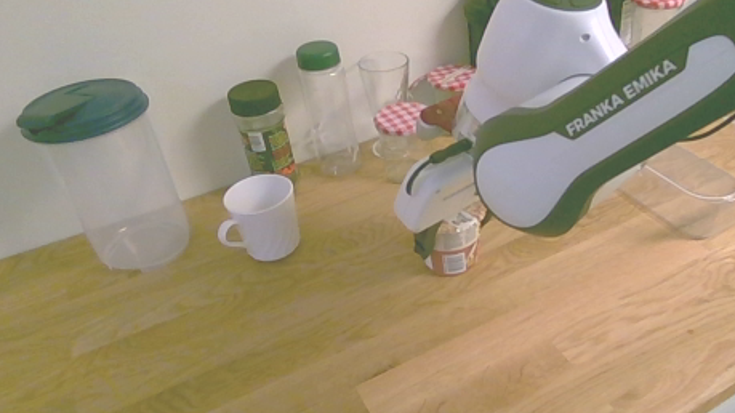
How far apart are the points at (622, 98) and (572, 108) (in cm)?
3.5
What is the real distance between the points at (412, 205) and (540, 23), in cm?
21.2
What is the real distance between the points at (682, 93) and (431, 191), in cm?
27.4
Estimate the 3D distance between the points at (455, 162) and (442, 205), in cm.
4.9
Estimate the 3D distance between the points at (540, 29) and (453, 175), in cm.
16.3
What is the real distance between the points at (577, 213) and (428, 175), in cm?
18.2
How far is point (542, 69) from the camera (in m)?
0.502
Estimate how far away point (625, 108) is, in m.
0.378
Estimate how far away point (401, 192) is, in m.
0.606
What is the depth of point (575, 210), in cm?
43.6
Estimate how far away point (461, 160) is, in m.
0.597
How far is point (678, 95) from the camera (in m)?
0.357
